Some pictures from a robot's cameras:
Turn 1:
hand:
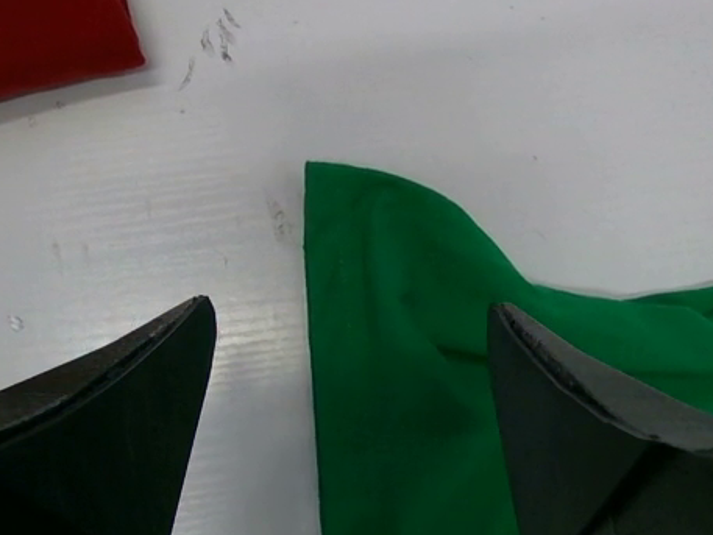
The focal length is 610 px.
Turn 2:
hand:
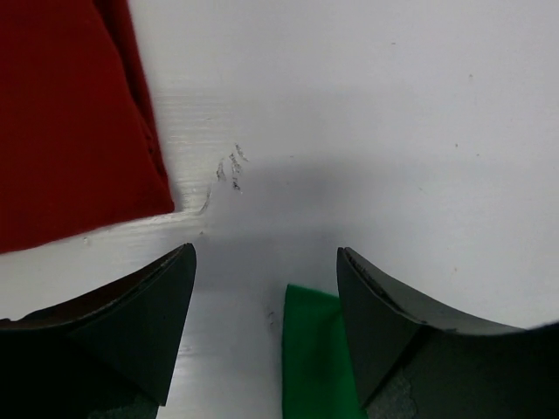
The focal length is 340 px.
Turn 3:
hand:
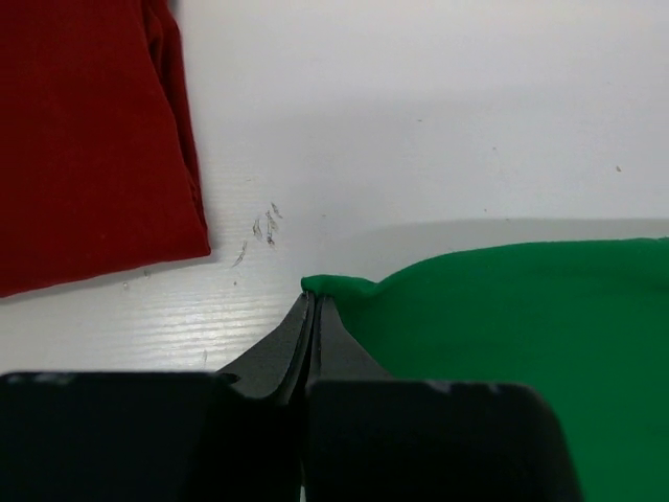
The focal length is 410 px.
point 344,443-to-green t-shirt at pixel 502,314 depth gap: 8 inches
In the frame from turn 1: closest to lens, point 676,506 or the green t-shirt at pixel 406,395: point 676,506
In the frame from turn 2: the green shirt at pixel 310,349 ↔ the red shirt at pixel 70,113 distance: 7 inches
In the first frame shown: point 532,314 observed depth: 9 inches
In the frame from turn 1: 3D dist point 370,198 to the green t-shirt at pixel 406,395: 3 inches
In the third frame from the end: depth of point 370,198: 10 inches
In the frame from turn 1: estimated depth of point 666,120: 11 inches
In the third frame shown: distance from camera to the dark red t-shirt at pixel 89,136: 8 inches
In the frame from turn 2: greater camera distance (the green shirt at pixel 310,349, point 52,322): the green shirt at pixel 310,349
